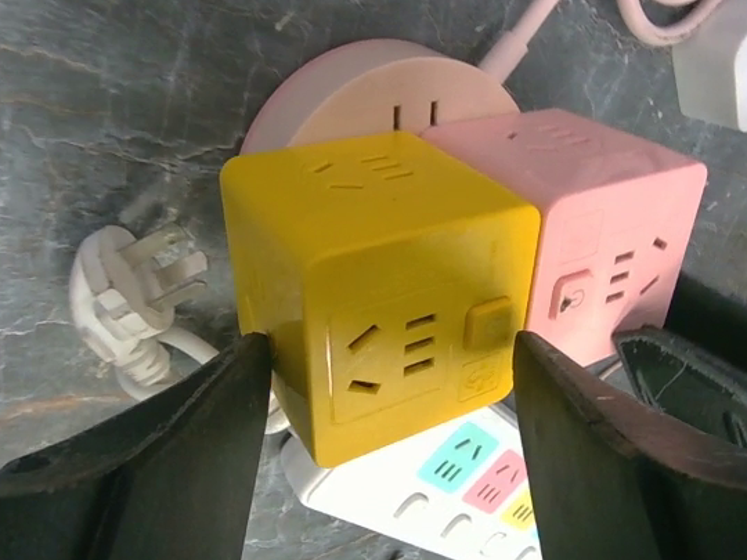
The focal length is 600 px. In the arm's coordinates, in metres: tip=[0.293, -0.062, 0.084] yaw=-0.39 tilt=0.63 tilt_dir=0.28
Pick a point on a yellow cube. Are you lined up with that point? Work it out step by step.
Yellow cube: pixel (382, 239)
Going straight down, the gripper lands at: (390, 344)
Offset right in the picture ≈ -0.009 m
Offset up in the picture ≈ 0.037 m
Picture right, in the arm's axes = (cos(yaw), sin(yaw)) = (cos(-0.39), sin(-0.39)) = (0.925, -0.380)
Picture up, in the arm's axes = (-sin(yaw), cos(yaw)) = (0.380, 0.925)
Move = offset right * picture right + offset up * picture up = -0.009 * (0.925, -0.380) + 0.037 * (0.380, 0.925) = (0.006, 0.038) m
Goal = tip + move = (0.293, -0.062) + (0.006, 0.038) = (0.299, -0.024) m
Distance to move = sqrt(0.006^2 + 0.038^2) = 0.038 m
Lined up (within 0.02 m)? 0.038 >= 0.02, so no
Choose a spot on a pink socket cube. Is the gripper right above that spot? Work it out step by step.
Pink socket cube: pixel (610, 185)
Going straight down, the gripper lands at: (390, 344)
Offset right in the picture ≈ 0.055 m
Offset up in the picture ≈ 0.035 m
Picture right, in the arm's axes = (cos(yaw), sin(yaw)) = (cos(-0.39), sin(-0.39)) = (0.925, -0.380)
Picture up, in the arm's axes = (-sin(yaw), cos(yaw)) = (0.380, 0.925)
Move = offset right * picture right + offset up * picture up = 0.055 * (0.925, -0.380) + 0.035 * (0.380, 0.925) = (0.064, 0.011) m
Goal = tip + move = (0.293, -0.062) + (0.064, 0.011) = (0.357, -0.051) m
Distance to move = sqrt(0.064^2 + 0.011^2) = 0.065 m
Lined up (within 0.02 m)? 0.065 >= 0.02, so no
